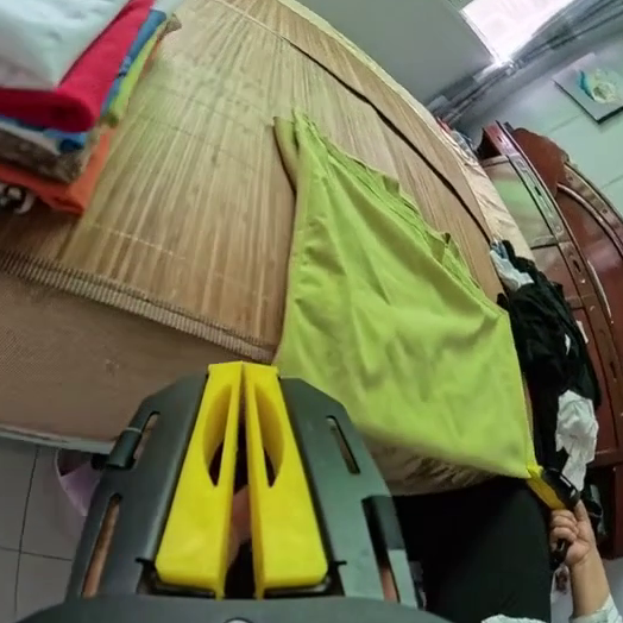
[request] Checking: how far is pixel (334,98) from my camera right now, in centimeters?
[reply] Pixel (334,98) sits about 58.6 centimeters away.
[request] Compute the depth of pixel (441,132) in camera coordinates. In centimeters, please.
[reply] Pixel (441,132) sits about 153.5 centimeters away.
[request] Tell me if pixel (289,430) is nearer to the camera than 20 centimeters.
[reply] yes
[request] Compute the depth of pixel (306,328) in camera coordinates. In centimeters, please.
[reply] 23.4 centimeters, roughly.
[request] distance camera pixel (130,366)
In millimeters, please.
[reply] Close to 169 millimeters.
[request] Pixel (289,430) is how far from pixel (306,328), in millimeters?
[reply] About 146 millimeters apart.
